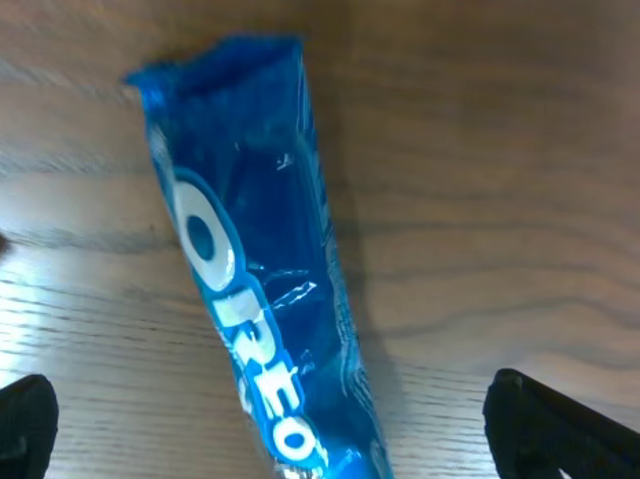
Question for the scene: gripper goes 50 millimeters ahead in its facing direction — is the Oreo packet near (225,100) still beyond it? Nope
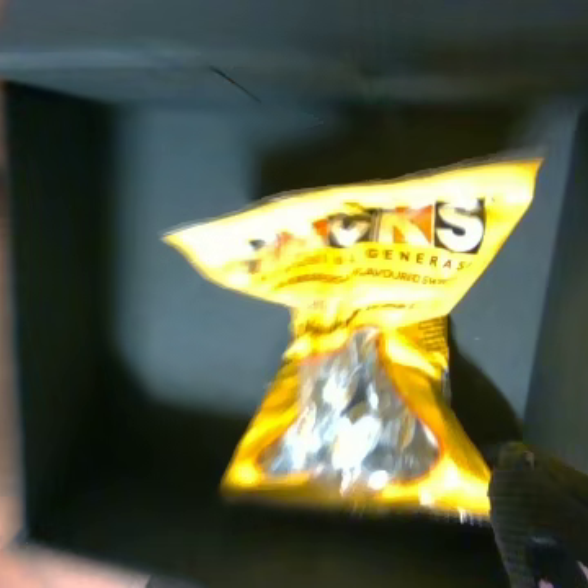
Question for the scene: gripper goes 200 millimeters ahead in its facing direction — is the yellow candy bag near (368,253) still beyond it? Nope
